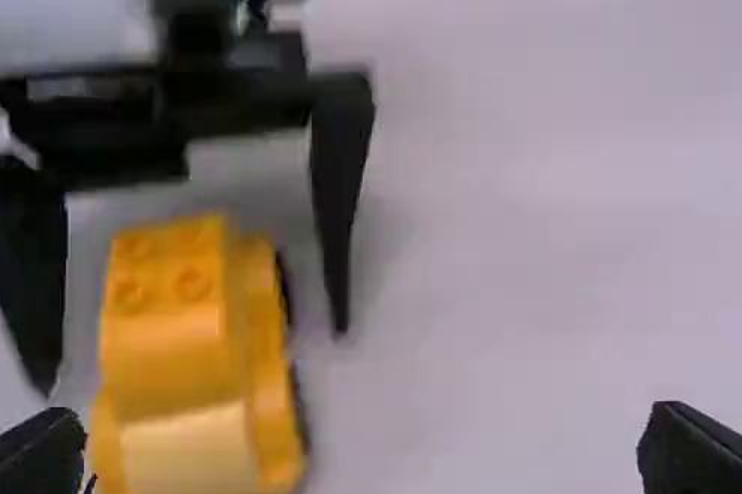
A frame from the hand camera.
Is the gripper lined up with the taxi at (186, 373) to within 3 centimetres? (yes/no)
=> no
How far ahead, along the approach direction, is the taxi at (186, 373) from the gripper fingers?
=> 4.8 centimetres
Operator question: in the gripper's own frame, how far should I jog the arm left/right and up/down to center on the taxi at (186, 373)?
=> 4.6 centimetres left, 2.7 centimetres down
